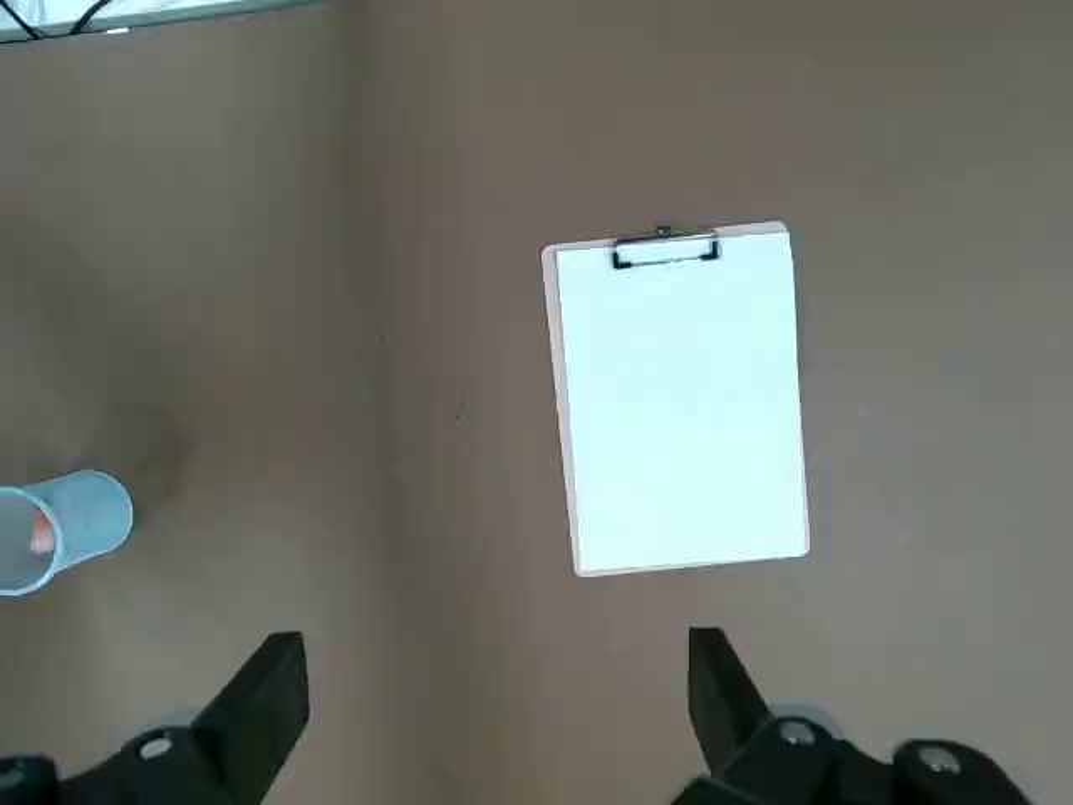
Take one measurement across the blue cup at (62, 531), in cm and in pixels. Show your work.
Actual size ~ 7.6 cm
Opposite edges: (52, 480), (69, 565)
Size in the image = sqrt((69 - 52)**2 + (565 - 480)**2) = 87 px
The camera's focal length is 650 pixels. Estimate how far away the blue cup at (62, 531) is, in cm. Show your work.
Depth = focal length * actual size / size in the image = 650 * 7.6 / 87 = 56.8 cm
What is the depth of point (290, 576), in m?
0.620
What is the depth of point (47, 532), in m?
0.549
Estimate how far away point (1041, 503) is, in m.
0.600
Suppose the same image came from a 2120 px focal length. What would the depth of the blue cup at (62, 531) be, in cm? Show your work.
Depth = focal length * actual size / size in the image = 2120 * 7.6 / 87 = 185.2 cm
